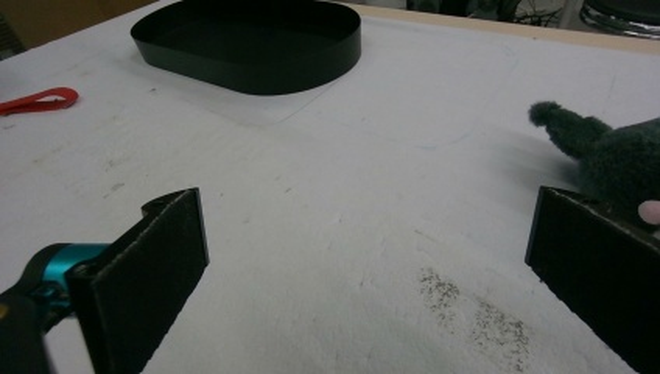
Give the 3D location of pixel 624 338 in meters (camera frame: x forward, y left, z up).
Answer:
(0.066, -0.058, -0.030)

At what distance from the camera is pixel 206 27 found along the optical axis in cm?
45.6

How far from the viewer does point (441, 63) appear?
1.019ft

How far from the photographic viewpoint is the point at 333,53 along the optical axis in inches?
11.57

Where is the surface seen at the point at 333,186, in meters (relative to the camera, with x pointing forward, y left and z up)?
(0.213, -0.003, 0.000)

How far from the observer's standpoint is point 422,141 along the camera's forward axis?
23.5 cm

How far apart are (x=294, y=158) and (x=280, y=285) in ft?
0.321

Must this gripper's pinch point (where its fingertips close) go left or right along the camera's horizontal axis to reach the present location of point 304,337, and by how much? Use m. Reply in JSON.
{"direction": "left", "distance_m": 0.020}

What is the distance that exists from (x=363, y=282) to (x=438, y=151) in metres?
0.108

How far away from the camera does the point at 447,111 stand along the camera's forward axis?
256 millimetres

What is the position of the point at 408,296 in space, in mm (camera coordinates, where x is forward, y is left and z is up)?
(156, -37, -51)

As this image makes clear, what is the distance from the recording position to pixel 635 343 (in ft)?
0.209

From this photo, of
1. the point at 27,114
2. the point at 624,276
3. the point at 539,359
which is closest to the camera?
the point at 624,276

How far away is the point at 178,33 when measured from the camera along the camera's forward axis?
1.470 ft

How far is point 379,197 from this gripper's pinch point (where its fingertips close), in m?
0.093

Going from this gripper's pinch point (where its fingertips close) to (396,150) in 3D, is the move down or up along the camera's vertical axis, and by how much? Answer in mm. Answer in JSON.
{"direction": "up", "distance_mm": 31}

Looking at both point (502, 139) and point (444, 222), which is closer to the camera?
point (444, 222)

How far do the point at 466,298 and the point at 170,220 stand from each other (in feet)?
0.430

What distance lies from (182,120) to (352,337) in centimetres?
23.4

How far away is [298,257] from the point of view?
17.8 centimetres

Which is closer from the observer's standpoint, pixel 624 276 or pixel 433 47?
pixel 624 276

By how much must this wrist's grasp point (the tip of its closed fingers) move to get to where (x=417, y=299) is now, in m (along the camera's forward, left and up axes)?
(0.042, -0.032, -0.045)

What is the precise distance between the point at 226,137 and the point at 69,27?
1.725 meters

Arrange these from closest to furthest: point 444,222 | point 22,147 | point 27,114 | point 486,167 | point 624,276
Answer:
point 624,276, point 444,222, point 486,167, point 22,147, point 27,114

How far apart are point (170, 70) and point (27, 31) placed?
5.258ft

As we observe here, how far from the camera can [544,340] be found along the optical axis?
13.6 cm

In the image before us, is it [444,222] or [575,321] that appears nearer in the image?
[575,321]
